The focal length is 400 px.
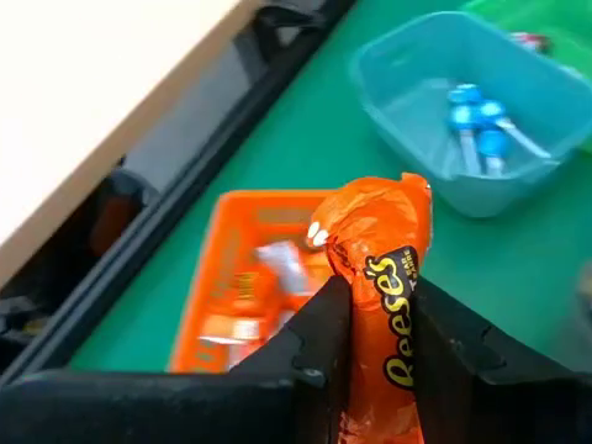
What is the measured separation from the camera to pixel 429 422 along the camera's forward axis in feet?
0.24

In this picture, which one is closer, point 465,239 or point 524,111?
point 465,239

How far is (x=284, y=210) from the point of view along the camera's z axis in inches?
9.77

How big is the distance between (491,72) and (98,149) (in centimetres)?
33.6

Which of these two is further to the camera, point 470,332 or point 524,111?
point 524,111

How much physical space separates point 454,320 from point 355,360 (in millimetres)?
30

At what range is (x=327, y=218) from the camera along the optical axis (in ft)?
0.38

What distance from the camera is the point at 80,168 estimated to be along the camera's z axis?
0.36 metres

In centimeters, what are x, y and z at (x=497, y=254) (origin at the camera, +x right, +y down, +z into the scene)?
(13.0, 2.1, 24.8)

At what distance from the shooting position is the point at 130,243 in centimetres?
30.5

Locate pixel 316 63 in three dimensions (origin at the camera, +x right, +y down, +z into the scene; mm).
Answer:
(20, -156, 394)

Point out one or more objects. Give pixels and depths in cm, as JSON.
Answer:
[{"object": "orange bin", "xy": [247, 290], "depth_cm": 21.4}]

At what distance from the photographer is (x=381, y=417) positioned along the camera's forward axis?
0.314 feet

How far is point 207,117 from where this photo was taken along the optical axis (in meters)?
0.39

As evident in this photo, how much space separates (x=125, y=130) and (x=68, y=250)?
0.46 metres

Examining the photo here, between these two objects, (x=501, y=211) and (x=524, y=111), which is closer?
(x=501, y=211)

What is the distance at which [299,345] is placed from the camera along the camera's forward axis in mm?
66

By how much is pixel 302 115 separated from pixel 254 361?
1.045ft
